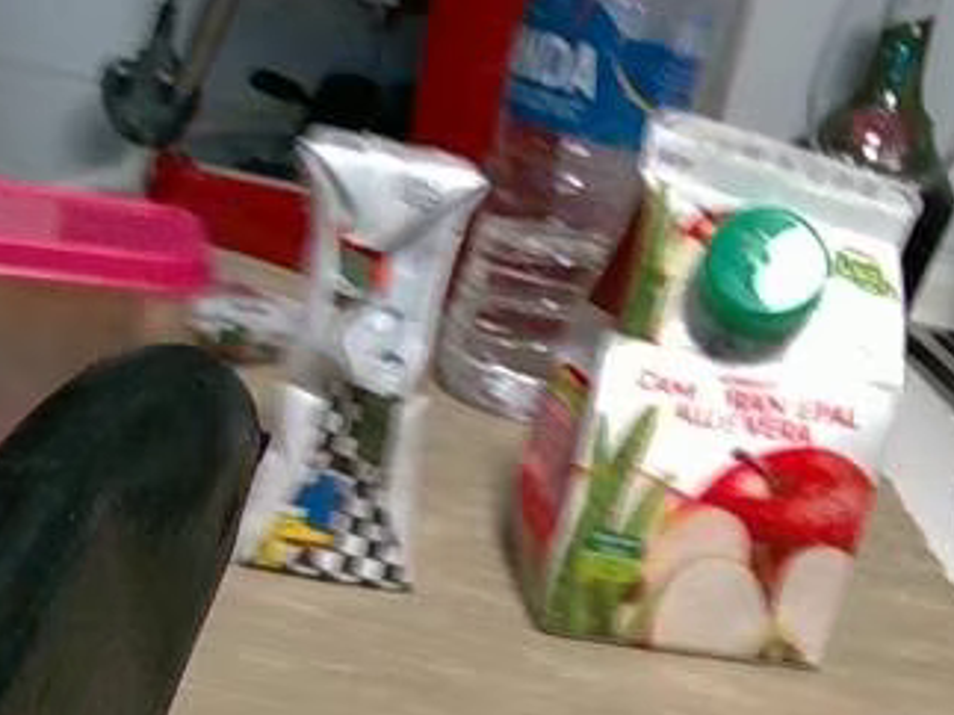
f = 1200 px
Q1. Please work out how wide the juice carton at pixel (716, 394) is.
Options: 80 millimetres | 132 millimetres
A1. 80 millimetres

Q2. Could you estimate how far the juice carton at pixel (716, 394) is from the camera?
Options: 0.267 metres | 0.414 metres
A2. 0.267 metres

